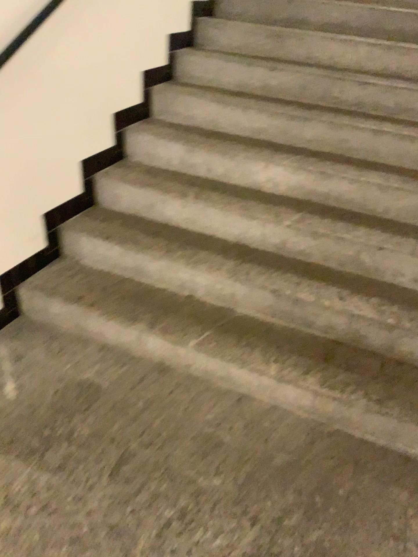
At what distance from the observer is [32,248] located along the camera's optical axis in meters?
2.03

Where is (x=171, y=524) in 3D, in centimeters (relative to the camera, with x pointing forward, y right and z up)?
(135, -11, -74)

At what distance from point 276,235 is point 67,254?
3.26 ft

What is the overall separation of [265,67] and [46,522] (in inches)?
101

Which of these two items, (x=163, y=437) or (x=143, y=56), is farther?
(x=143, y=56)

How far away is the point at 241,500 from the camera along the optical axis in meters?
1.43

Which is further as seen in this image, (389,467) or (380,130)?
(380,130)

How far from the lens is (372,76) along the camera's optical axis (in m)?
2.57

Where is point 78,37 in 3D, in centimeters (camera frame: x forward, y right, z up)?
(195, -55, 100)

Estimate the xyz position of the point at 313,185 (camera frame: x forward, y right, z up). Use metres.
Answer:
(2.19, 0.50, 0.42)

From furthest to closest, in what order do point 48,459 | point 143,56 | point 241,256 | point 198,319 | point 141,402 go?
1. point 143,56
2. point 241,256
3. point 198,319
4. point 141,402
5. point 48,459

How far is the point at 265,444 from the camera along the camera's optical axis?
1.62 metres

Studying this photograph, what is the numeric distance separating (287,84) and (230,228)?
1.05 metres

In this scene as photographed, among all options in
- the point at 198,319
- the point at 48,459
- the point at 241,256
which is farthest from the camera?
the point at 241,256

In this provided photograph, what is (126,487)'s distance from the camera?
4.72 ft

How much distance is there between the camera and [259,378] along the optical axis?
1.74 m

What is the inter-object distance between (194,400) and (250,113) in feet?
5.16

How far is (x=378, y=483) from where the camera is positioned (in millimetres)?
1527

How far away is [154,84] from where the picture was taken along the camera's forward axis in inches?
106

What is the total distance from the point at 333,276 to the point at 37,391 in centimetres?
130

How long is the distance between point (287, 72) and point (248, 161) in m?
0.78

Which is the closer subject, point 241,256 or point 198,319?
point 198,319

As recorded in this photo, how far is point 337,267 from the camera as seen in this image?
2.03m
